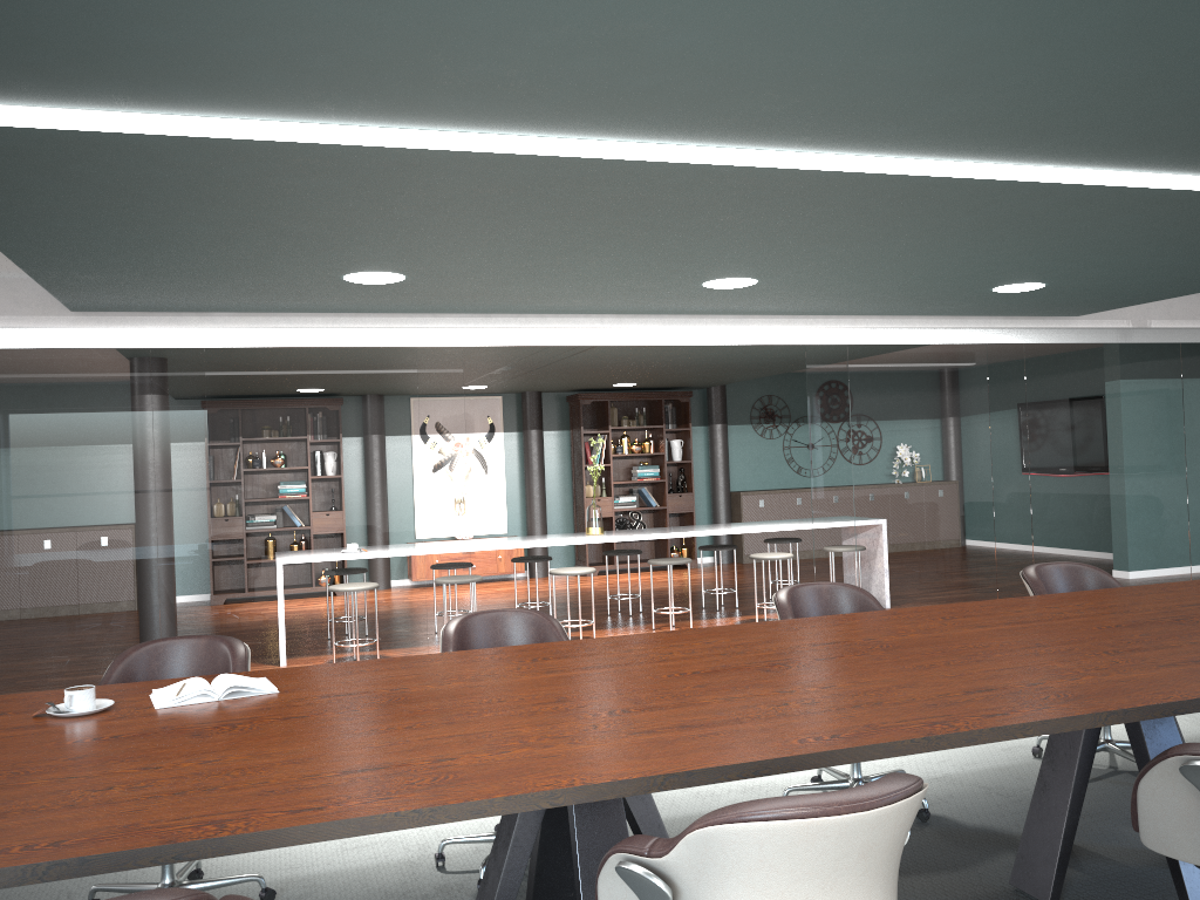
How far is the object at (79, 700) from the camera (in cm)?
246.5
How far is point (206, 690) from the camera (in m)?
2.58
